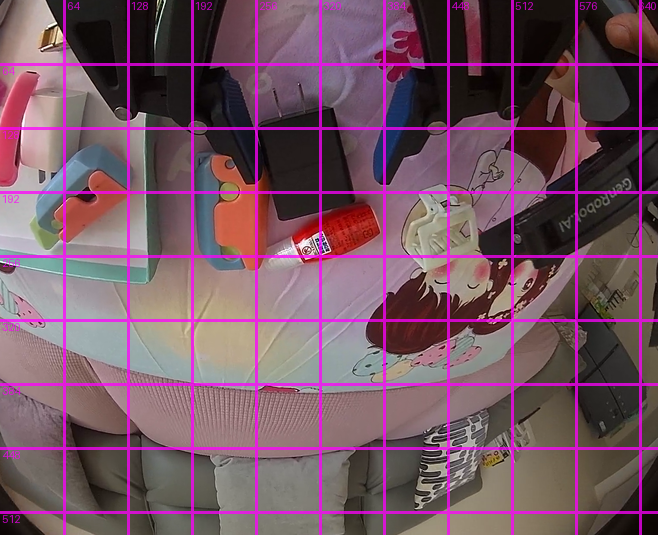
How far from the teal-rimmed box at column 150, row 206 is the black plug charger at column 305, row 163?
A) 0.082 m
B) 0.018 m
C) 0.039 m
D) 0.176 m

A

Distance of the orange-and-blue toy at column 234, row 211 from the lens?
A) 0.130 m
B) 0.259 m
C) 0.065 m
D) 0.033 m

A

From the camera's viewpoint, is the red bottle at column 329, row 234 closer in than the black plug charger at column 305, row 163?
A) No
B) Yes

A

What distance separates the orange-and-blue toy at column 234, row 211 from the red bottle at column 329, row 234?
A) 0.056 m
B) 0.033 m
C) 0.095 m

A

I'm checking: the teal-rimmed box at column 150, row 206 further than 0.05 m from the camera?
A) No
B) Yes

B

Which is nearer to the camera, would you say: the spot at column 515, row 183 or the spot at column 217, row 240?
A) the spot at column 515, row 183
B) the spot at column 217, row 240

B

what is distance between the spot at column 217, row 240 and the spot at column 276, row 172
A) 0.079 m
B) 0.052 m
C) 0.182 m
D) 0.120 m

B

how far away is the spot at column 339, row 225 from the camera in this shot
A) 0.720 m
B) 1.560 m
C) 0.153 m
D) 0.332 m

C

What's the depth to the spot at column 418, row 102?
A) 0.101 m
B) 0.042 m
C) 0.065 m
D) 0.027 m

C

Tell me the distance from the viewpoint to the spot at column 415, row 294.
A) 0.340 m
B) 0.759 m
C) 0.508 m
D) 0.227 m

D

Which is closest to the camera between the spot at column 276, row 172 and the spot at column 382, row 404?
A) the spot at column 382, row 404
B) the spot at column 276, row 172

B

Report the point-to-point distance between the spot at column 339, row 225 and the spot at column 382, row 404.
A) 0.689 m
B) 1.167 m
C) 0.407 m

C

